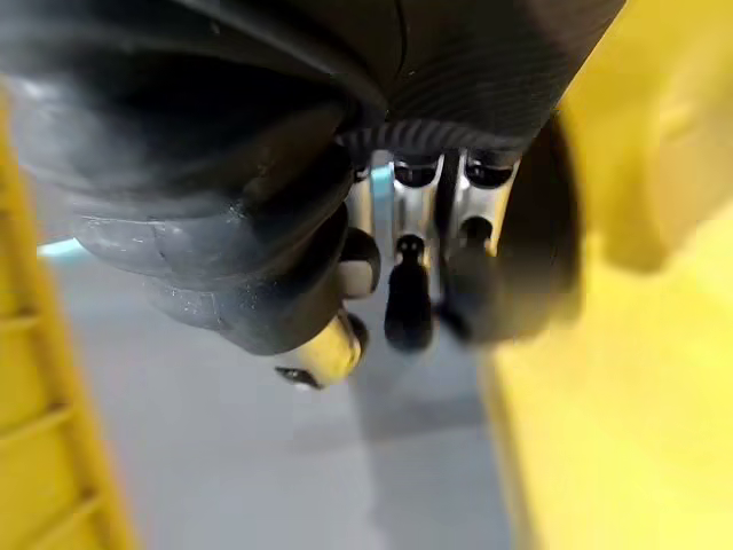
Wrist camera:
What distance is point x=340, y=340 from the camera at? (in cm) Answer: Roughly 10.6 centimeters from the viewpoint.
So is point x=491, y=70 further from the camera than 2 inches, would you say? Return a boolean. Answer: true
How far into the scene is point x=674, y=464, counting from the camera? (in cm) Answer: Looks like 12.1 centimeters.
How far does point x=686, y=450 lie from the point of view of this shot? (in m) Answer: 0.114 meters, roughly.
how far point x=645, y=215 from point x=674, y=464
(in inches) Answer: Just about 3.5 inches.
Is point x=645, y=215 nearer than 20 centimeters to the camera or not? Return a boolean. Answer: true
